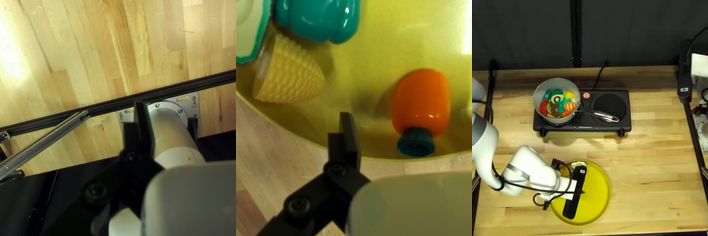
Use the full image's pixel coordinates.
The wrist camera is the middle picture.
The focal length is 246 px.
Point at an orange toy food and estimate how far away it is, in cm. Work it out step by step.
Position in the image: (422, 102)
Endpoints: (420, 69), (420, 157)
Size in the image = 157 − 69 = 88 px
Real size ≈ 5.4 cm
Distance = focal length × real size / size in the image = 246 × 5.4 / 88 = 15.1 cm
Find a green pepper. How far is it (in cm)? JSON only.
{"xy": [319, 16], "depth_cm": 11.9}
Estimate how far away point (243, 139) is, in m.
0.20
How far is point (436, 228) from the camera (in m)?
0.06
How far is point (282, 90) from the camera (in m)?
0.13
